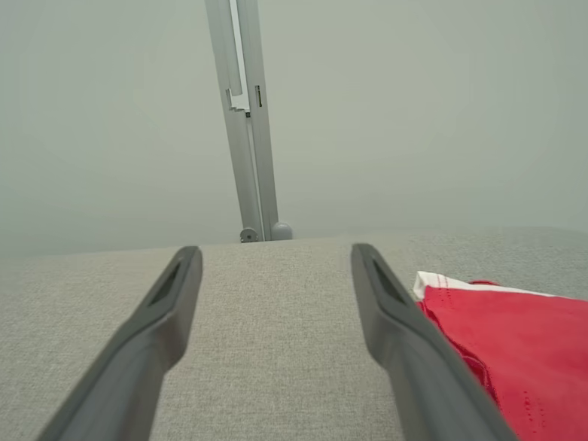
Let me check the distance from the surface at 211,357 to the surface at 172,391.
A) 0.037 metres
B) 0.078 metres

A

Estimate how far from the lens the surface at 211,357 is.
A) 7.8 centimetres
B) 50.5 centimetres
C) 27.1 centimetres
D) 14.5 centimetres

C

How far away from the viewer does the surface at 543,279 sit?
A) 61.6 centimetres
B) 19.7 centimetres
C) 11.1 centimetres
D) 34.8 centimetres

D

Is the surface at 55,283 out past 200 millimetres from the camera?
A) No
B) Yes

B

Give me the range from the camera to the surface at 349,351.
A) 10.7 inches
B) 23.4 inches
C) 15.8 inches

A

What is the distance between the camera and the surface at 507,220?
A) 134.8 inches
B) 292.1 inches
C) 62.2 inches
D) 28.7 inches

D

